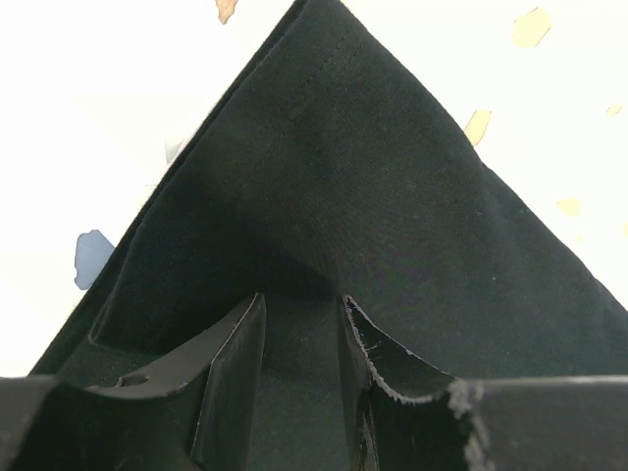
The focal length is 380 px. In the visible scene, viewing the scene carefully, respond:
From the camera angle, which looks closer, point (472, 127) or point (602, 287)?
point (472, 127)

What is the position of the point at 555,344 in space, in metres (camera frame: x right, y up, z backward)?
(0.140, -0.063, -0.225)

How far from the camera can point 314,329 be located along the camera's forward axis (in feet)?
0.535

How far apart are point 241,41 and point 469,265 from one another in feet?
0.438

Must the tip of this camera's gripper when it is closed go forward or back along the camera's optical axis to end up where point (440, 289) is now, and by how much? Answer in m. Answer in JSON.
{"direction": "forward", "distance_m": 0.029}

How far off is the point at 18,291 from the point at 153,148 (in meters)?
0.064

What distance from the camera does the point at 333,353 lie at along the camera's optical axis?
0.171 metres

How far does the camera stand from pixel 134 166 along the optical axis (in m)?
0.119

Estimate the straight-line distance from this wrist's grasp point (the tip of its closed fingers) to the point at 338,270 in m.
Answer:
0.021

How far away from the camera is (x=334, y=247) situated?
0.494 ft

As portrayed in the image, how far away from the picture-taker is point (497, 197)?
0.170 meters

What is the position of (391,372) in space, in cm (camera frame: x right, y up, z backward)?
(1.4, -2.7, -7.6)

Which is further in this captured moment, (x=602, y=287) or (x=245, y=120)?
(x=602, y=287)

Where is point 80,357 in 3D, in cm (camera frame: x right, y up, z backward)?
(-8.5, -4.2, -13.4)

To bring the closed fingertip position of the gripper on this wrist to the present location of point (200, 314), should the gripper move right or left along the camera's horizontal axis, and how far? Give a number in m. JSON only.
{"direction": "left", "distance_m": 0.037}

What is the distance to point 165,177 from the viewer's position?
0.402ft

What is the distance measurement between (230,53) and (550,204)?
0.534 ft

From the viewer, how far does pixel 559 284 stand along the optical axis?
20.7cm

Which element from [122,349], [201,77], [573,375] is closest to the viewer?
[201,77]

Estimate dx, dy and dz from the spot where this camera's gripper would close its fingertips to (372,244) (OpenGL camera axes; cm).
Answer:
(2.9, 2.2, -0.8)

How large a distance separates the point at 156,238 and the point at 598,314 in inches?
9.82

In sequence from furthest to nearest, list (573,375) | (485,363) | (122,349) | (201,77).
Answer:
(573,375) > (485,363) > (122,349) > (201,77)

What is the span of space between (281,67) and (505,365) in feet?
0.652

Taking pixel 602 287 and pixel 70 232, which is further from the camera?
pixel 602 287

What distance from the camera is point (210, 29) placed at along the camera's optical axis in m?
0.112

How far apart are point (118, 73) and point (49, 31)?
0.018m

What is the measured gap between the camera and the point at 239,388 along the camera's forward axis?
98 mm
